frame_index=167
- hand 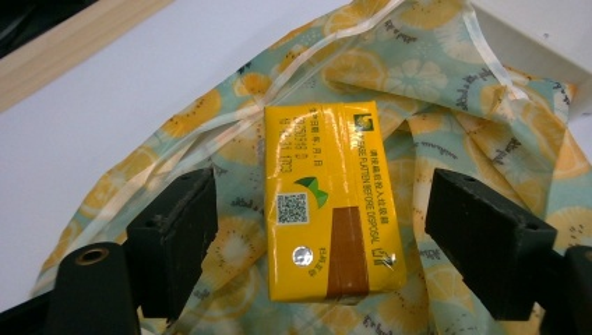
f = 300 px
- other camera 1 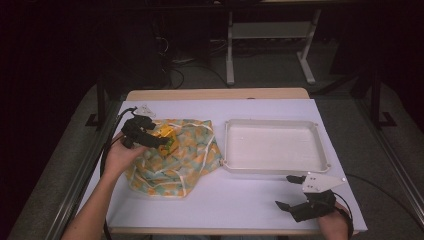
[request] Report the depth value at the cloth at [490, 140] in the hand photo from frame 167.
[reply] Around 7.0 inches
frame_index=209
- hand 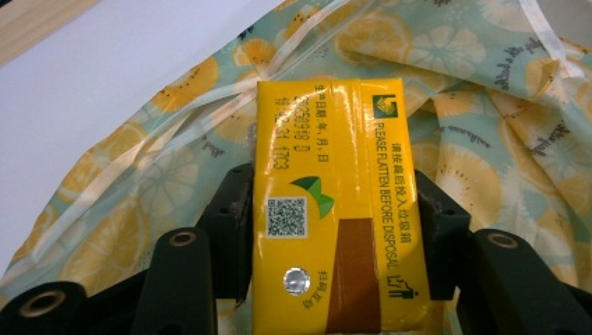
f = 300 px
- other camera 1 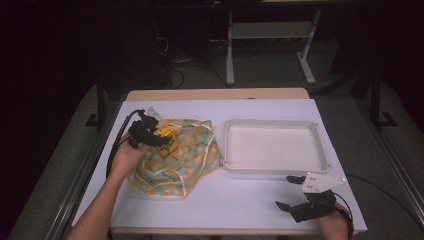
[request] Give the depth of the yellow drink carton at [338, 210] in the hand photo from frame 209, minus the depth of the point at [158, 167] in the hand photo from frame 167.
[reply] -4.5 inches
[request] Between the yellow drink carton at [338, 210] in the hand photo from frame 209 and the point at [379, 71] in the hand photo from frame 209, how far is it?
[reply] Around 5.3 inches
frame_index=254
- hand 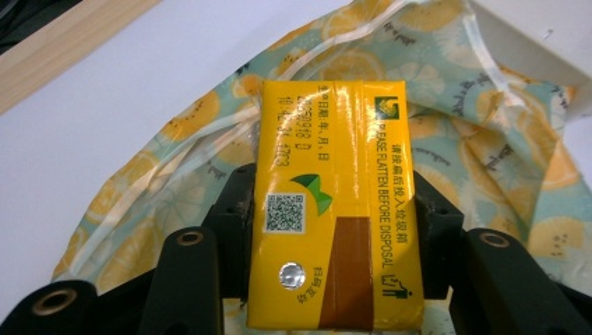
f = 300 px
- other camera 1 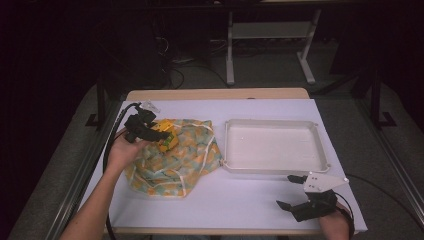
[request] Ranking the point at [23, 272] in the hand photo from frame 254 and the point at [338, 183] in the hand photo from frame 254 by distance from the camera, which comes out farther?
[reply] The point at [23, 272] in the hand photo from frame 254
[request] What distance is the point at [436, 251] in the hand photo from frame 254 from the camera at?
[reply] Around 2.9 inches
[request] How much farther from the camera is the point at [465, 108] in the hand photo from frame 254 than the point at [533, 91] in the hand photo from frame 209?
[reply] 1.4 inches
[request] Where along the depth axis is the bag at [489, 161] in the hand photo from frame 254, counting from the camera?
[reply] Around 7.0 inches
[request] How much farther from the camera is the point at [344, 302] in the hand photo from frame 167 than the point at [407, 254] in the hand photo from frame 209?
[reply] 0.9 inches
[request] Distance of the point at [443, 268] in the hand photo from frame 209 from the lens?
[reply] Around 2.9 inches
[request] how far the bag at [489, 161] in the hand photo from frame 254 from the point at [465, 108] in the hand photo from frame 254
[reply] Around 1.4 inches
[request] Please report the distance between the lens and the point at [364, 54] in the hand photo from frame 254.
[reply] Around 8.3 inches
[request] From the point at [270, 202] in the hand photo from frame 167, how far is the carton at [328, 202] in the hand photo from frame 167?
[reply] Around 0.7 inches
